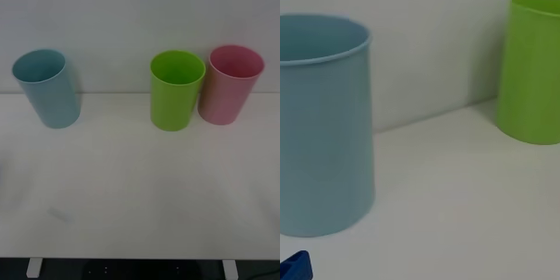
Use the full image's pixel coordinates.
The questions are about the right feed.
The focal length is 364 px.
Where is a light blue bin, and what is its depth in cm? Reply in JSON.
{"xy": [305, 135], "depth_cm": 35.2}
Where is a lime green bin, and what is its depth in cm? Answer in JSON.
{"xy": [545, 71], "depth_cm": 57.0}
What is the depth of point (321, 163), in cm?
37.8
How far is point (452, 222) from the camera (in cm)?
47.3
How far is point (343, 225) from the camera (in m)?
0.441
